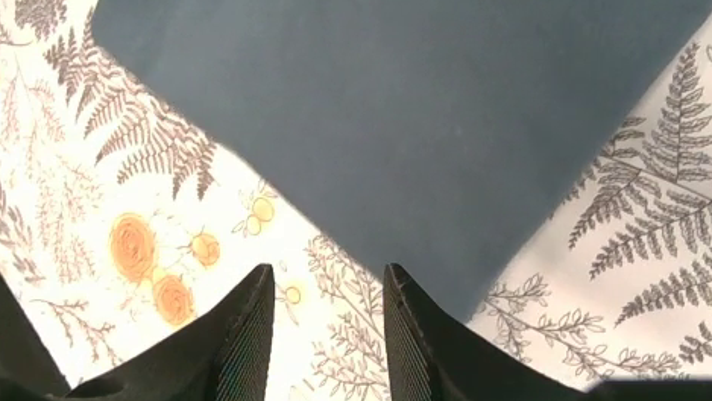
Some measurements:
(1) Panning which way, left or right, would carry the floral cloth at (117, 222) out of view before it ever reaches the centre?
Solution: right
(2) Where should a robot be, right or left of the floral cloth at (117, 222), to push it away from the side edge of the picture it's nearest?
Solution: left
